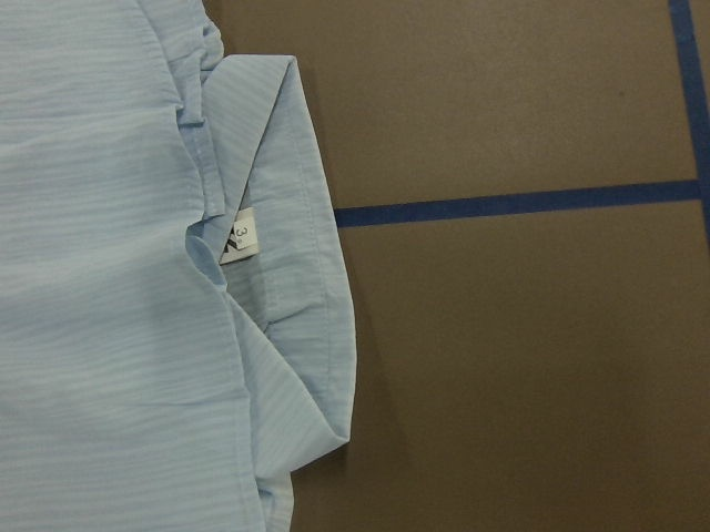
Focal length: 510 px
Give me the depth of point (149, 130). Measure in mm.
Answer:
Looks like 276mm.
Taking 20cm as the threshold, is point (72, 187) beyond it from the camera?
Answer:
Yes
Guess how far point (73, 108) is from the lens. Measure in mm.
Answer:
Roughly 287mm.
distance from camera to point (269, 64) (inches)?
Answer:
Depth: 10.8in.
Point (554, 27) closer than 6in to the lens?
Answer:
No
